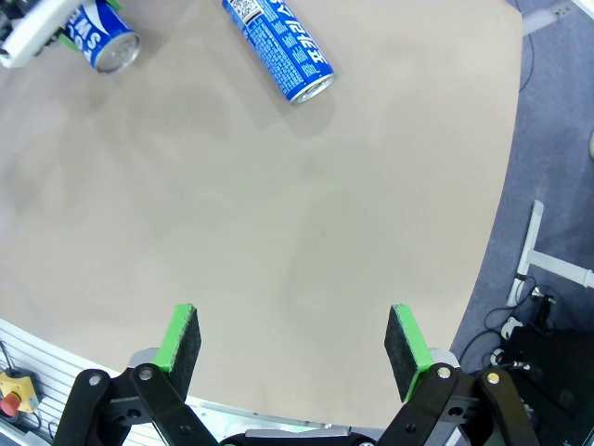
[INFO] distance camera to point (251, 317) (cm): 35
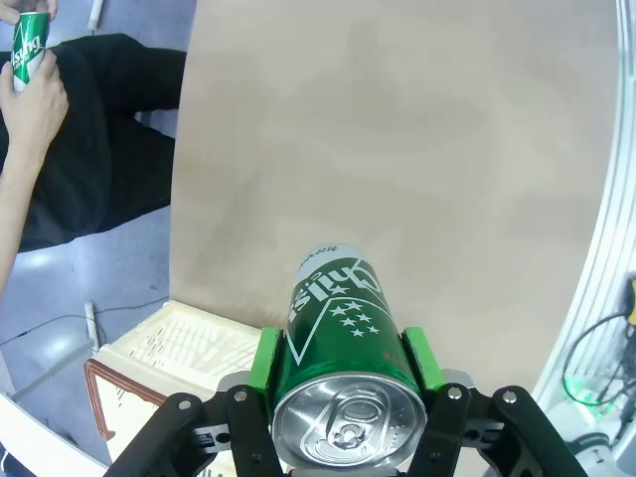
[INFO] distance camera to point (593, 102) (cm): 34
